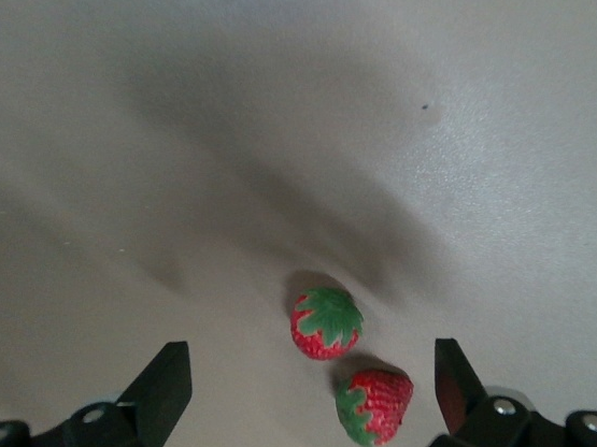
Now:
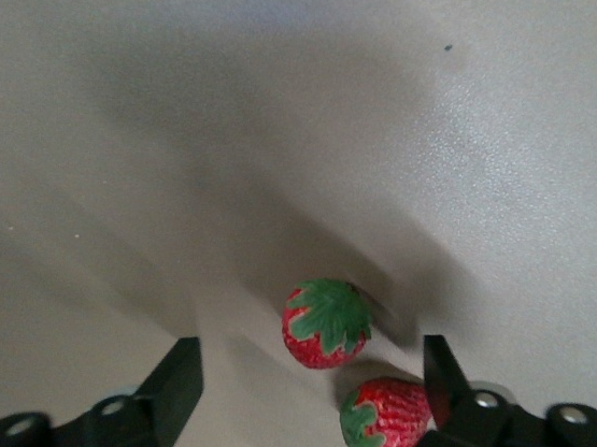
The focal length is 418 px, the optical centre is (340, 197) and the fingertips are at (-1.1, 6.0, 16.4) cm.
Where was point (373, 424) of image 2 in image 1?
[363, 405]
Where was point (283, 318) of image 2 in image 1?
[291, 318]
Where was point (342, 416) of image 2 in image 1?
[337, 398]
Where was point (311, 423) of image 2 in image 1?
[311, 404]
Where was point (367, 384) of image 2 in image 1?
[358, 373]
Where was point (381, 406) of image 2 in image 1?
[369, 390]
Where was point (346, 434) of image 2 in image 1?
[341, 413]
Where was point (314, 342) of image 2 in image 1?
[317, 338]
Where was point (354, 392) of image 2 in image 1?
[348, 380]
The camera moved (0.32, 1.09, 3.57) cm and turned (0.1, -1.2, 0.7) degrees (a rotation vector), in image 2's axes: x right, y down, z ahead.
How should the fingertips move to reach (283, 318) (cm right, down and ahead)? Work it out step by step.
Same point in image 1: (291, 318)
Lens distortion: small
With the camera's turn undone = (291, 318) rotated by (-0.1, 1.2, -0.7) degrees = (301, 319)
Disparity in x = 301 - 283 = 18 px
Pixels from centre = 301 - 340 = -39 px
Depth = (focal length * move right - pixels from centre * move ahead) / disparity = (418 * 0.32 - (-39) * 3.57) / 18 = (133.76 - (-139.23)) / 18 = 272.99 / 18 = 15.2 cm
Right of the camera = (x - centre x) * depth / focal length = (283 - 340) * 15.2 / 418 = -2.1 cm
Down from the camera = (y - centre y) * depth / focal length = (318 - 197) * 15.2 / 418 = 4.4 cm
From the fingertips = (right, down, depth) - fingertips = (-2.1, 4.4, 15.2) - (-1.1, 6.0, 16.4) = (-1.0, -1.6, -1.2) cm
Is that point where the fingertips would close? maybe
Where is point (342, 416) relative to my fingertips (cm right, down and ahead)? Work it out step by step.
Same point in image 1: (337, 398)
Lens distortion: small
With the camera's turn undone = (337, 398) rotated by (-0.1, 1.2, -0.7) degrees = (348, 399)
Disparity in y = 399 - 416 = -17 px
Pixels from centre = 399 - 197 = 202 px
Depth = (focal length * move down - pixels from centre * move ahead) / disparity = (418 * 1.09 - 202 * 3.57) / (-17) = (455.62 - 721.14) / (-17) = -265.52 / (-17) = 15.6 cm
Right of the camera = (x - centre x) * depth / focal length = (342 - 340) * 15.6 / 418 = 0.1 cm
Down from the camera = (y - centre y) * depth / focal length = (416 - 197) * 15.6 / 418 = 8.2 cm
From the fingertips = (right, down, depth) - fingertips = (0.1, 8.2, 15.6) - (-1.1, 6.0, 16.4) = (1.2, 2.2, -0.8) cm
Is that point where the fingertips would close? no
